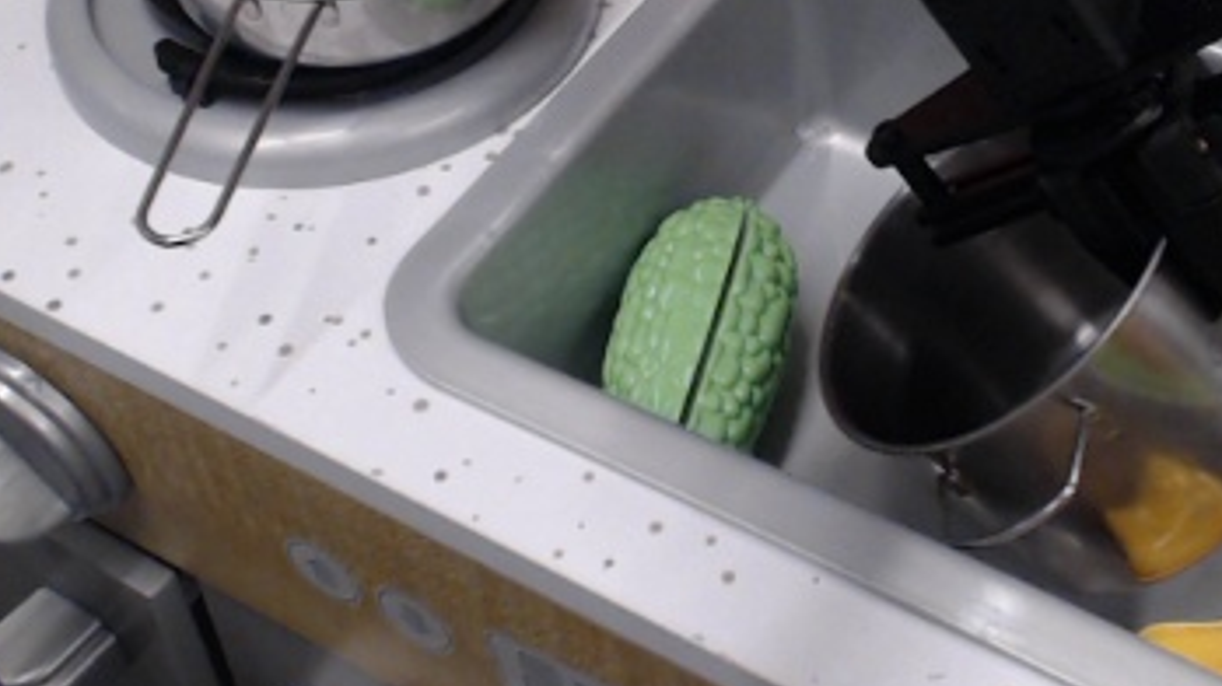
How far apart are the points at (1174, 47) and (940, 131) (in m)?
0.054
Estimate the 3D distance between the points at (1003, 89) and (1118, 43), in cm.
2.4
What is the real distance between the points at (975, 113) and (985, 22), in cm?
2.9
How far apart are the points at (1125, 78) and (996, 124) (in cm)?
2.9
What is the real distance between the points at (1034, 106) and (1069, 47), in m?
0.017
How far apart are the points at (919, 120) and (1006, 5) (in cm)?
4.7
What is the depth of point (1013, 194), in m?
0.439
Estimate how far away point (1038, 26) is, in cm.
40.1
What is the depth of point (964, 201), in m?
0.443
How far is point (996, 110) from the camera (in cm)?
42.3
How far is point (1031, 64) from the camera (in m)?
0.408
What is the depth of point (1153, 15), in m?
0.414
